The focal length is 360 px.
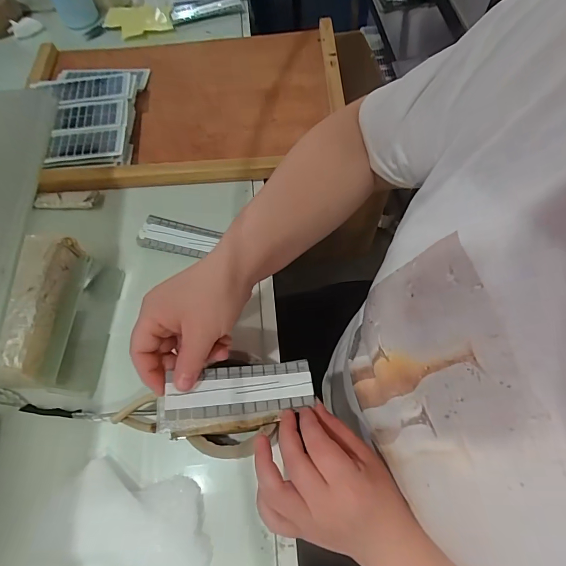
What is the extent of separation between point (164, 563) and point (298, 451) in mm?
155

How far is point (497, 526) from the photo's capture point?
0.694ft

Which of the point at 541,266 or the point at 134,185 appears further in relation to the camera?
the point at 134,185

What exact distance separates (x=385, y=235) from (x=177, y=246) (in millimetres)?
1002

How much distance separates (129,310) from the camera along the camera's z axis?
413 mm

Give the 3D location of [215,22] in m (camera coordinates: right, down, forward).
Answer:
(-0.118, -0.457, 0.637)

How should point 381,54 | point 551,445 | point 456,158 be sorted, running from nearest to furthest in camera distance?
point 551,445 → point 456,158 → point 381,54

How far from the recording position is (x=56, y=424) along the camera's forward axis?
1.165ft

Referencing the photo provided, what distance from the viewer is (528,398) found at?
19.8 centimetres

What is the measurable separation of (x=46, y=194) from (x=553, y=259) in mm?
547

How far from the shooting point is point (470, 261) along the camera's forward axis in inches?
9.27

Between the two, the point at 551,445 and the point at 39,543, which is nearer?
the point at 551,445

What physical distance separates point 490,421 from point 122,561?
314 millimetres

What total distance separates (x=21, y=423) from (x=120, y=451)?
4.24 inches

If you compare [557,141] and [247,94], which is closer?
[557,141]

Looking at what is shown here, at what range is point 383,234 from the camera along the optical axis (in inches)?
51.12

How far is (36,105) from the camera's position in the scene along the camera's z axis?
1.393 ft

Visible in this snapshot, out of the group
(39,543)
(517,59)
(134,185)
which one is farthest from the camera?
(134,185)

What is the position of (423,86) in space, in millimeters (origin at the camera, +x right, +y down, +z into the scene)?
(110, -154, 284)

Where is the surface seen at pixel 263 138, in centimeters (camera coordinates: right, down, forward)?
(-2.8, -20.6, 51.4)

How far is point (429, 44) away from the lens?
1.203 metres

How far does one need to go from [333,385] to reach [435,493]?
0.227 m

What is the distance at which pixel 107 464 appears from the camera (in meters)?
0.341
